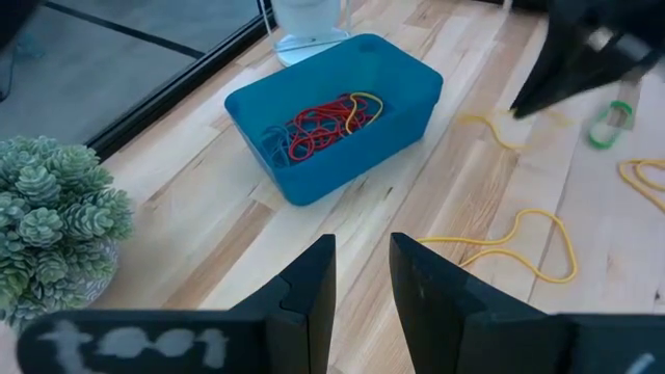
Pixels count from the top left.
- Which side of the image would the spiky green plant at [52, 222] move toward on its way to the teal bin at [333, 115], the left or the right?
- right
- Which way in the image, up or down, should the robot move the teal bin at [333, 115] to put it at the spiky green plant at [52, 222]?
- down
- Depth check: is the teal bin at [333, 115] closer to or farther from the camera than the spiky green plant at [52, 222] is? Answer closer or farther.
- farther
